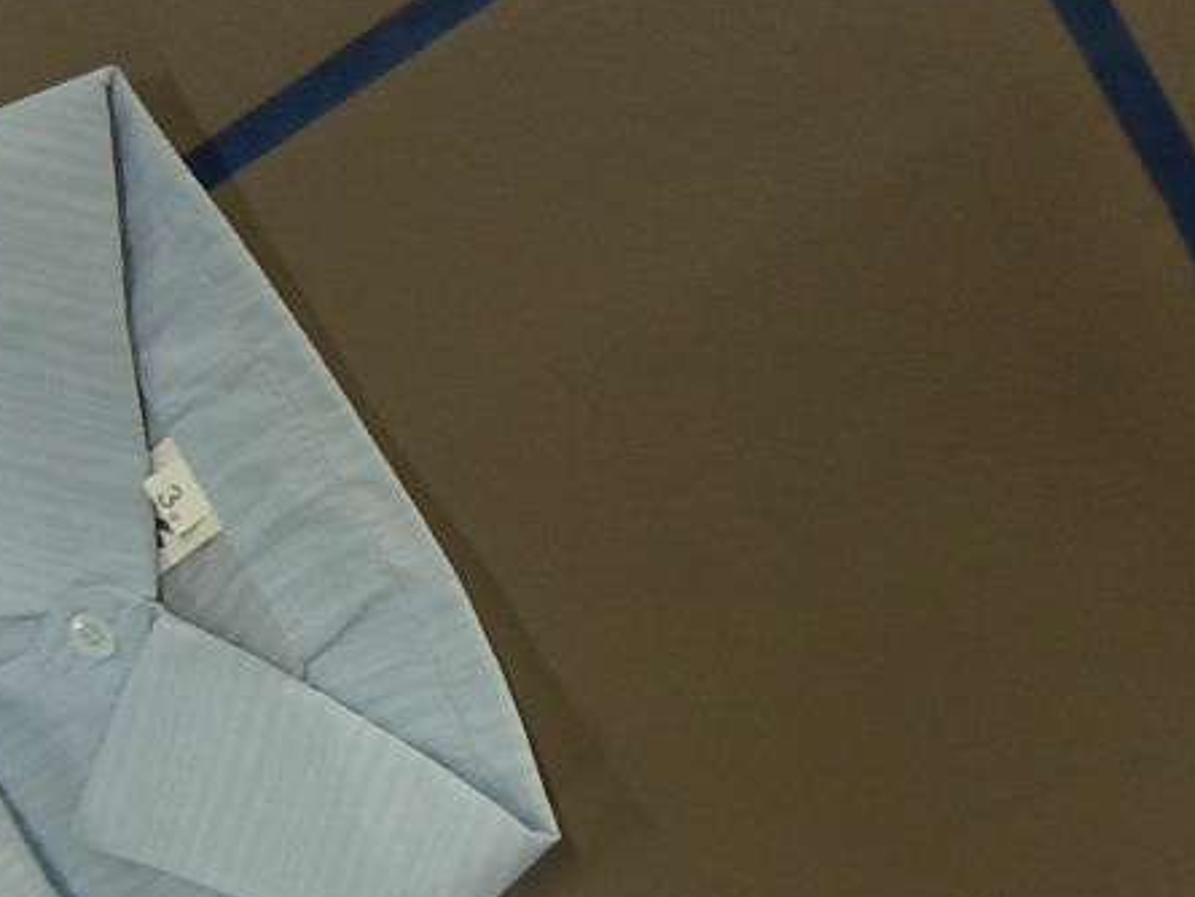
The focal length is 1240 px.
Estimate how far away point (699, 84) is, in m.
0.262
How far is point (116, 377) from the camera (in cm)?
29.1
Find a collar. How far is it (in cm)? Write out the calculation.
Position in the image: (44, 455)
Edge pixels: (10, 104), (48, 605)
Apparent span = sqrt((48 - 10)^2 + (605 - 104)^2) = 502 px
Actual span ≈ 11.8 cm
Depth = focal length * actual span / apparent span = 1240 * 11.8 / 502 = 29.1 cm
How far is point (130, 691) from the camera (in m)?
0.296
